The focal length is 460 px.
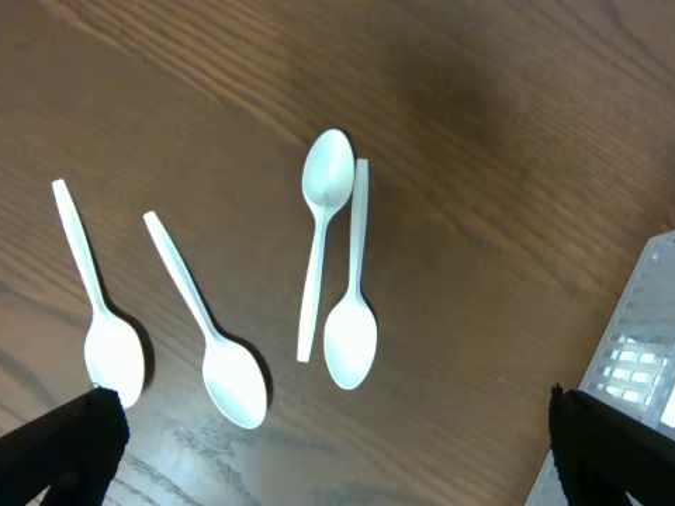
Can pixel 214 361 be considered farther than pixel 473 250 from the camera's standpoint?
No

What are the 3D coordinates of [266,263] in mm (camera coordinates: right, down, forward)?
(-52, 8, 333)

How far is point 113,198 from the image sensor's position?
328 mm

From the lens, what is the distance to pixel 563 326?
350mm

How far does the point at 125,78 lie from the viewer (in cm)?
34.0

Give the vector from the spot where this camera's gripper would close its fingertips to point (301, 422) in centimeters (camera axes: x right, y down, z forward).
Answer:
(-2.3, 8.6, 22.7)

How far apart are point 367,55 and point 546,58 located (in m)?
0.149

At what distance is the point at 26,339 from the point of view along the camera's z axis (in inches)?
12.23

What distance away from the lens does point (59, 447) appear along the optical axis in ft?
0.244

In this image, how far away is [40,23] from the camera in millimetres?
338

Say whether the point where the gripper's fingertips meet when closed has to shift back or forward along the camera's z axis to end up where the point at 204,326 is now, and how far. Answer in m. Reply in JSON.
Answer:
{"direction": "forward", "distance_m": 0.222}

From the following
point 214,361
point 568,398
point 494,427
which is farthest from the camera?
point 494,427

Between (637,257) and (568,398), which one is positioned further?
(637,257)

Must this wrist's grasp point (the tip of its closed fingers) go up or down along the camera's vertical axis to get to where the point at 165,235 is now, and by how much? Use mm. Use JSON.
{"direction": "up", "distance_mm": 47}

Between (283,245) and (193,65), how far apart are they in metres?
0.155

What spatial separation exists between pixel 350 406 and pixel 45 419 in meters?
0.271

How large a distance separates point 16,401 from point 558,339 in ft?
1.286

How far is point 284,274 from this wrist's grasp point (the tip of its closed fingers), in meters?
0.242

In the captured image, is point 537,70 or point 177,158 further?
point 537,70

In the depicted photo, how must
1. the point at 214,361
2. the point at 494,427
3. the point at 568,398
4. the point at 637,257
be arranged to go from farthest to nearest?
the point at 637,257 > the point at 494,427 > the point at 214,361 > the point at 568,398

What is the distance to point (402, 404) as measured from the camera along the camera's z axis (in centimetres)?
33.1

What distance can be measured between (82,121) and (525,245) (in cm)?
34.6

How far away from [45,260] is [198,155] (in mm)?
131

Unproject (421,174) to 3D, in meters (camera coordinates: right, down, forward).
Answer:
(0.064, -0.060, 0.353)

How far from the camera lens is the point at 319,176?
0.334m

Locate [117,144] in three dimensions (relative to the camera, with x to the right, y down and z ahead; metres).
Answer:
(-0.162, -0.080, 0.333)

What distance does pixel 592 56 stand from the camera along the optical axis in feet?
1.249
